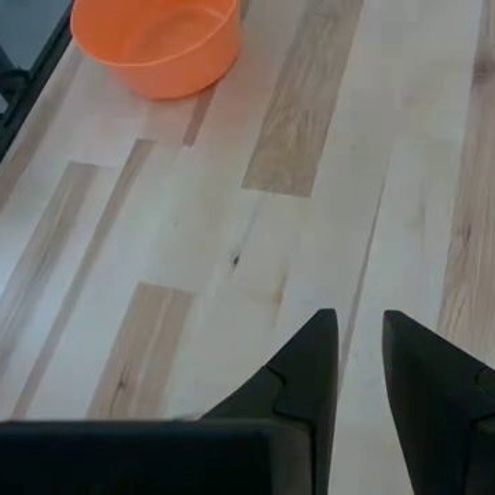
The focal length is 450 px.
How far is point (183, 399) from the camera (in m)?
0.238
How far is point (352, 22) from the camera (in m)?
0.334
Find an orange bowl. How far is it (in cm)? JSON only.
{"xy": [167, 41], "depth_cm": 34.8}
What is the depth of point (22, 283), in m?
0.278
